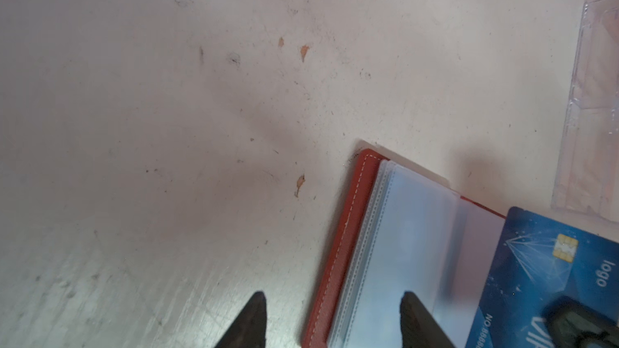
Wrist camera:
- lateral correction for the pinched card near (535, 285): Right.
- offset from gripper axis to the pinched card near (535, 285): Right: 0.105 meters / down: 0.034 meters.
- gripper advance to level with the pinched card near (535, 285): 0.036 meters.
